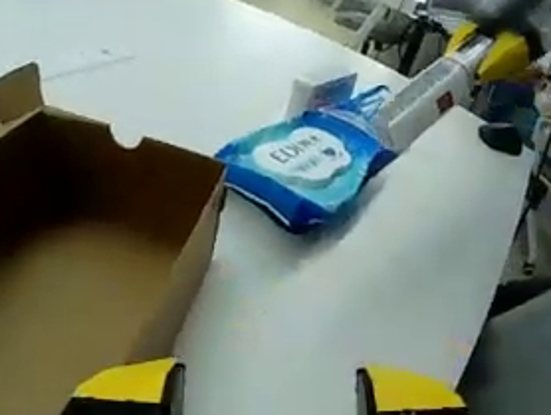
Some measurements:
Q1. Distance of the blue wipes pack seen at (312, 165) from the lens?
A: 21.2 inches B: 15.1 inches C: 29.7 inches
A1. B

Q2. Can you tell if the point at (226, 54) is closer to the camera than the white table seen at (353, 253)?
A: No B: Yes
A2. A

Q3. Please tell me the depth of the point at (466, 173) as seen from the camera.
A: 13.1 inches B: 8.3 inches C: 5.2 inches D: 20.9 inches
A3. D

Q4. What is the depth value of the point at (133, 64)?
A: 36.8 inches B: 21.6 inches
A4. B

Q5. the point at (102, 247) or the point at (183, 275) nearer to camera
A: the point at (183, 275) B: the point at (102, 247)
A5. A

Q6. Q: distance between the blue wipes pack seen at (312, 165) and the white table seen at (353, 253)?
A: 3.5 inches B: 8.0 inches C: 2.3 inches D: 5.3 inches
A6. A

